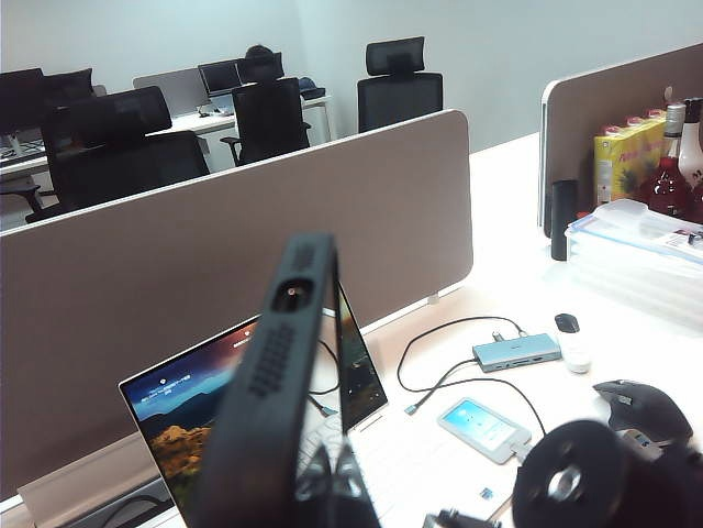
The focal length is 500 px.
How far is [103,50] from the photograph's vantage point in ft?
12.887

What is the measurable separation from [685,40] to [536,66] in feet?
2.537

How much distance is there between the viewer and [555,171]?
1.009 m

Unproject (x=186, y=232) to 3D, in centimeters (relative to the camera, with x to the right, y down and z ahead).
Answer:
(-22.8, -4.2, 65.2)

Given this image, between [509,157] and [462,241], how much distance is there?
97.2cm

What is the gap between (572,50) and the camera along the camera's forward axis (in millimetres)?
2406

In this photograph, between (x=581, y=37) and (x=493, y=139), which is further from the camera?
(x=493, y=139)

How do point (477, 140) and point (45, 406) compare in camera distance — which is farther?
point (477, 140)

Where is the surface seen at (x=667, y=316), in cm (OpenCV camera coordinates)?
(49.2, 8.2, 80.6)

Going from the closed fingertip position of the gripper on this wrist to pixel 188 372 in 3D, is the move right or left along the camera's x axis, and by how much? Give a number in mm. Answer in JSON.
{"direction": "left", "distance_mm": 188}

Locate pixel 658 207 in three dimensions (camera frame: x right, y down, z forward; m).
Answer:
(0.575, -0.111, 0.969)

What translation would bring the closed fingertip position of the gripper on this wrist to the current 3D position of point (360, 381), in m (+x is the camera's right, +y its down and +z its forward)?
(0.009, 0.123, 0.598)

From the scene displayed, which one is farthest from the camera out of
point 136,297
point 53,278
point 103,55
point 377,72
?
point 103,55

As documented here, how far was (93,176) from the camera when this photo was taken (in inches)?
69.65

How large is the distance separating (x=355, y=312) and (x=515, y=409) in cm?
30.1

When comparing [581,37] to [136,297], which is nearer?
[136,297]

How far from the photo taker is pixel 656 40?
2.058 metres

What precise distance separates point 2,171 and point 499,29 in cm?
295.6

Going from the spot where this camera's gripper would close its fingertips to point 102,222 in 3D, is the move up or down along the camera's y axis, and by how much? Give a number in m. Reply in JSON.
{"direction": "up", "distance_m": 0.088}

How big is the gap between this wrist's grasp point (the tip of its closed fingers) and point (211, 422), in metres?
0.532

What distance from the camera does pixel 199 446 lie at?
570mm

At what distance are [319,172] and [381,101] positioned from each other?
2051mm

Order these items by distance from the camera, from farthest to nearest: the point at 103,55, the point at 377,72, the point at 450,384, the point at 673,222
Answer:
the point at 103,55
the point at 377,72
the point at 673,222
the point at 450,384

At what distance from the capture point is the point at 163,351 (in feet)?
2.246

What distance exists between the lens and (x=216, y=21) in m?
4.316

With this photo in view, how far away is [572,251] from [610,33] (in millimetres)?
1789

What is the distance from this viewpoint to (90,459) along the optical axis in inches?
25.05
